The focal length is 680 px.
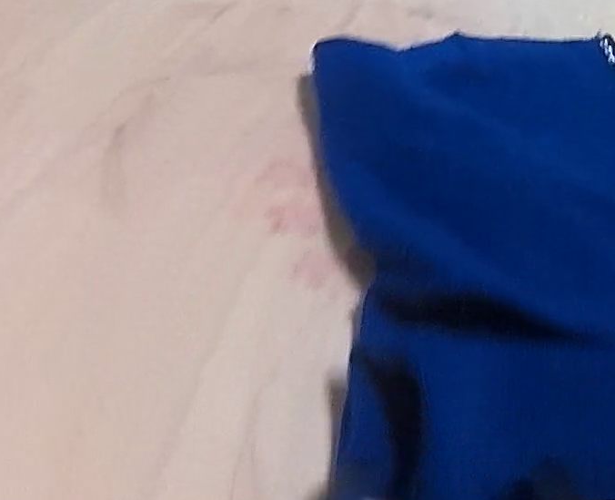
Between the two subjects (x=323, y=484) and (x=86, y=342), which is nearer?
(x=323, y=484)

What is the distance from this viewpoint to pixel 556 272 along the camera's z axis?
198mm

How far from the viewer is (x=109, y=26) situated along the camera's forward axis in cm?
35.0

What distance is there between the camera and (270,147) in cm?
26.5

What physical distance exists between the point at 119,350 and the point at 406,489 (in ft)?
0.303

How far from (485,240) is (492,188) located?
23 mm

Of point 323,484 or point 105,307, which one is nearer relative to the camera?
point 323,484

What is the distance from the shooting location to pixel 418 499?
14.8 cm

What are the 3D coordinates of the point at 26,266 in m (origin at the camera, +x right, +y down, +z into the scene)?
(-0.097, 0.004, 0.219)

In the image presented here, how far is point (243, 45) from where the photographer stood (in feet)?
1.078

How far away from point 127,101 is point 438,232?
16.0 centimetres

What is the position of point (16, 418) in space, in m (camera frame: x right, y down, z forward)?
(-0.084, 0.045, 0.175)

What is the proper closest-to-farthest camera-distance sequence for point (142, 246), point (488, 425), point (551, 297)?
point (488, 425)
point (551, 297)
point (142, 246)

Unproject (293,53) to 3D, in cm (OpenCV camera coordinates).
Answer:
(-0.9, -9.6, 32.2)

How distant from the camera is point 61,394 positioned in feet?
0.594

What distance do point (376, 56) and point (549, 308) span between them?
0.136 m

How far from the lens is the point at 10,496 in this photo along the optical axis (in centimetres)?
15.8

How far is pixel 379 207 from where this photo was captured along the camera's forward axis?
221 mm

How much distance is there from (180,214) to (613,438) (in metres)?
0.159

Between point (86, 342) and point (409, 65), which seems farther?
point (409, 65)

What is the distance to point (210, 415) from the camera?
17.7cm

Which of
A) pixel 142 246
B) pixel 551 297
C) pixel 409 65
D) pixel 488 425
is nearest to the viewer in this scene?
pixel 488 425

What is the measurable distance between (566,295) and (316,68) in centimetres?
14.5
